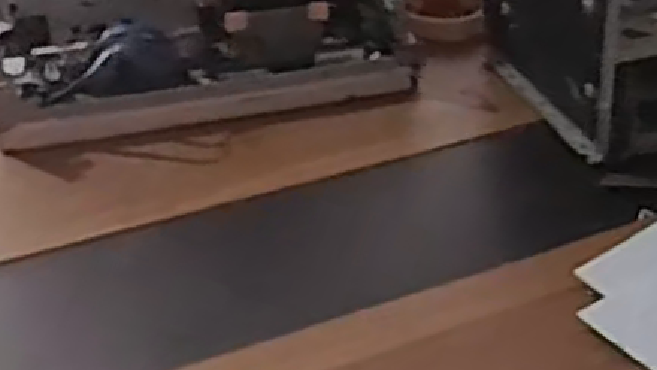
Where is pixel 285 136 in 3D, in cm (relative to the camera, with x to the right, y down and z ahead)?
(-3.3, -3.8, 81.9)

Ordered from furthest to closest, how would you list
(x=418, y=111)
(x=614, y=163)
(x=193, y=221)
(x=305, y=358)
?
(x=418, y=111)
(x=614, y=163)
(x=193, y=221)
(x=305, y=358)

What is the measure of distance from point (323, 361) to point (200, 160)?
25.8cm

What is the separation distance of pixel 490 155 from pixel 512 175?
0.027 m

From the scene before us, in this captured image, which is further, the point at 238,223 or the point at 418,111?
the point at 418,111

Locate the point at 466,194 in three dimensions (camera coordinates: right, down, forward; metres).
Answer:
(0.103, 0.007, 0.768)

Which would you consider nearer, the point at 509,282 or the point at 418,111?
the point at 509,282

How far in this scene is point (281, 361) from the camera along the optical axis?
59.6 centimetres

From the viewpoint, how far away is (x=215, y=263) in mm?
711

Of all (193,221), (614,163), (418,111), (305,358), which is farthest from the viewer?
(418,111)

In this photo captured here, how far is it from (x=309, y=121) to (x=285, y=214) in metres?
0.122

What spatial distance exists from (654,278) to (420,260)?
18.9 centimetres

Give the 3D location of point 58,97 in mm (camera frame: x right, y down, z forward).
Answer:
(-210, -69, 831)

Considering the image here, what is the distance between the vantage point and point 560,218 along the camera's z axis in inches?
29.34

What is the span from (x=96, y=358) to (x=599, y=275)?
0.992 feet

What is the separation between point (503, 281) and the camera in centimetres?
64.1

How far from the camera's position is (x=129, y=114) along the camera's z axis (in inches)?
32.70

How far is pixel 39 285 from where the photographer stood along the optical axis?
2.118ft

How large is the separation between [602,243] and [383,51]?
31.3 centimetres

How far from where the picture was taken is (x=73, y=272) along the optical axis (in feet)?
2.138

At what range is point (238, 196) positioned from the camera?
75.5 cm

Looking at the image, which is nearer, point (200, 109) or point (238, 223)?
point (238, 223)

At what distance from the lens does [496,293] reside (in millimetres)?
630
